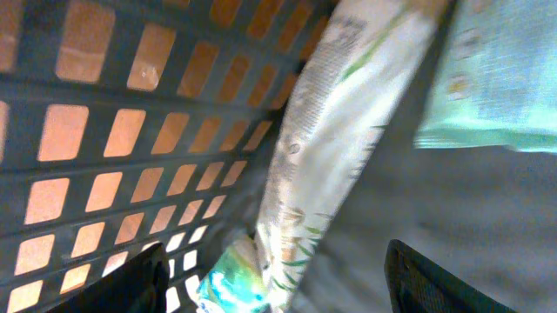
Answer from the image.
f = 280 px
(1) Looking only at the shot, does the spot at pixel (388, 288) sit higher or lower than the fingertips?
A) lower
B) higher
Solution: A
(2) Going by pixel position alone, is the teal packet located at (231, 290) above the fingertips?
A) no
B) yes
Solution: A
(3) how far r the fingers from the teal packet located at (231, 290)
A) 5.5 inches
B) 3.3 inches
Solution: A
